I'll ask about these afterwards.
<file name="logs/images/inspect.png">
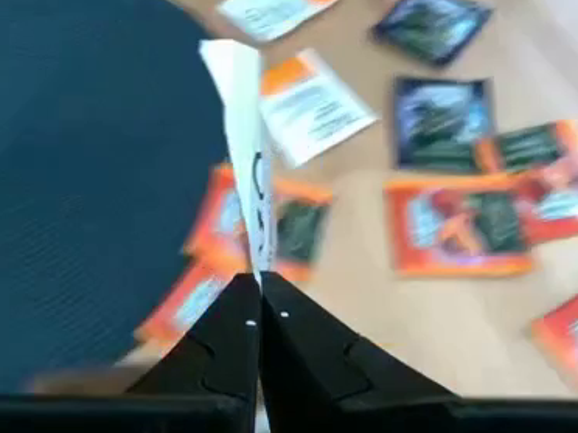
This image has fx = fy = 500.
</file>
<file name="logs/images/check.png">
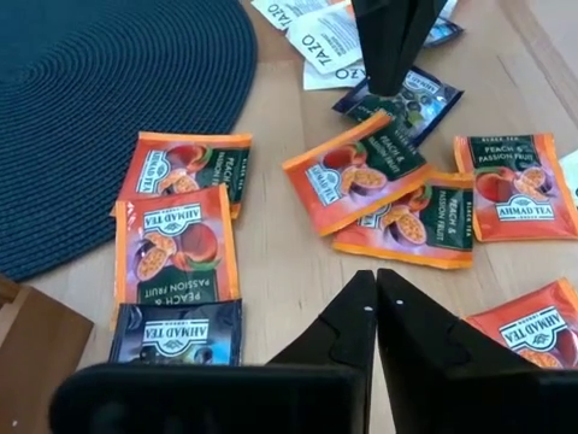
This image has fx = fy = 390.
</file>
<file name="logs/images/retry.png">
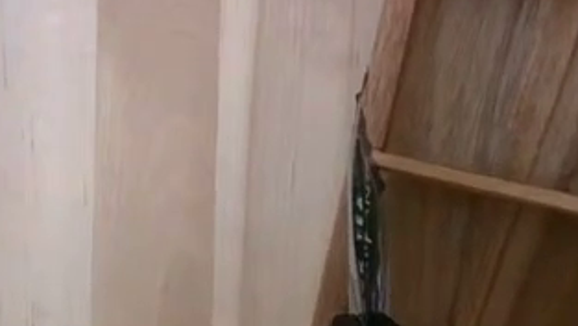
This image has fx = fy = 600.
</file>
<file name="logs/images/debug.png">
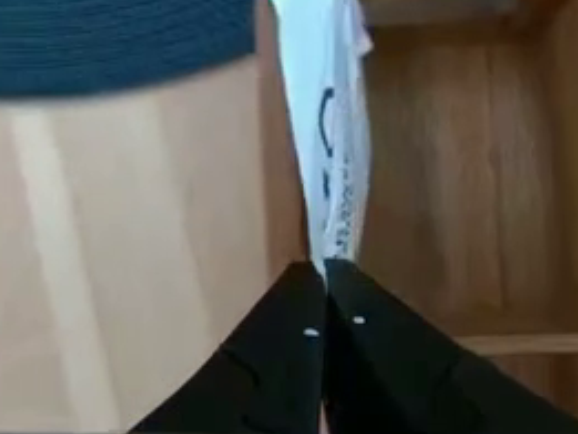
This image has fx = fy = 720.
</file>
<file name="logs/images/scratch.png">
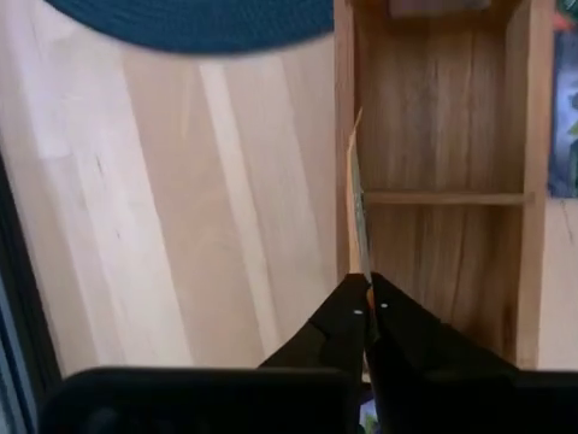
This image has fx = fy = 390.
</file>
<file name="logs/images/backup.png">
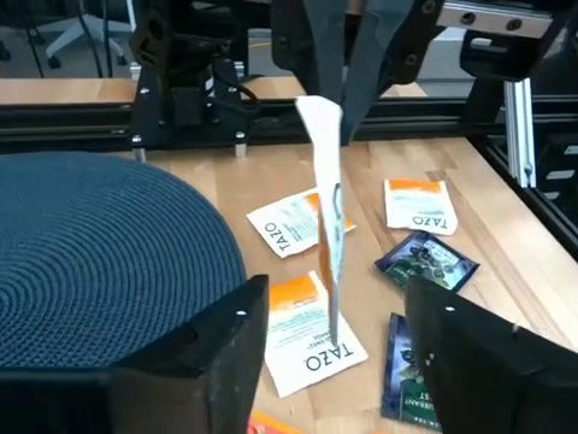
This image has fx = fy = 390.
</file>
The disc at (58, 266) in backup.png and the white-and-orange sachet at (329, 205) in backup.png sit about 0.288 m from each other.
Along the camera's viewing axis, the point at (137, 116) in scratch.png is 0.236 m out.
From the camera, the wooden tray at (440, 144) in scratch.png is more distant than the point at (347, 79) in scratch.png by 0.030 m.
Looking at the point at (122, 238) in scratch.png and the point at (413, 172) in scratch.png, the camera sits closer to the point at (413, 172) in scratch.png.
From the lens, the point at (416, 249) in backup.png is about 0.350 m away.
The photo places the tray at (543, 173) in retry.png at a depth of 0.181 m.
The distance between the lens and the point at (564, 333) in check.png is 0.174 m.
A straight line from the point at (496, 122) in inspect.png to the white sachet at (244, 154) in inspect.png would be 0.303 m long.
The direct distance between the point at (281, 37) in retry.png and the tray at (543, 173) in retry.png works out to 0.097 m.
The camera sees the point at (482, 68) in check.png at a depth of 0.289 m.
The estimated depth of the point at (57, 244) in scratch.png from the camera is 0.262 m.
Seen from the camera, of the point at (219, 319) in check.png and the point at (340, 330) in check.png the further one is the point at (219, 319) in check.png.
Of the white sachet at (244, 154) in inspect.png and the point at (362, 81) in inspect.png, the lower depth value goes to the white sachet at (244, 154) in inspect.png.
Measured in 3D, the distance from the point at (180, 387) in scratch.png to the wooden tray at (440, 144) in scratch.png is 0.176 m.
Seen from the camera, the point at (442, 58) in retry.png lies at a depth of 0.192 m.
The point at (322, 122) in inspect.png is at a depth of 0.361 m.
